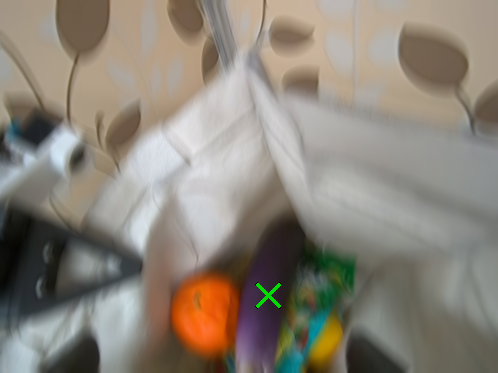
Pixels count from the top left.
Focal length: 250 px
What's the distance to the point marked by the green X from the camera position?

0.201 m

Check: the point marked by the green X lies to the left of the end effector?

no

